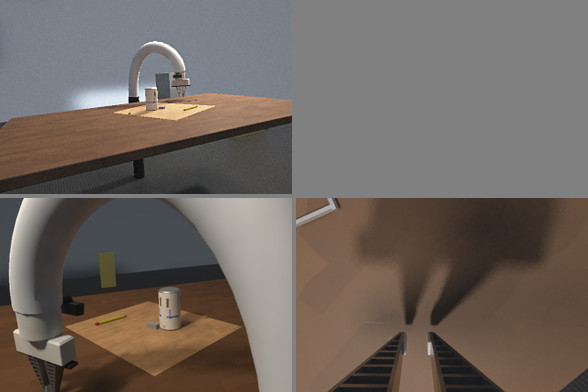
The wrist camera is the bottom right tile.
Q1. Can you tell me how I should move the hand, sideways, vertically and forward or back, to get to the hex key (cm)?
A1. 8.5 cm left, 8.7 cm up and 1.4 cm forward

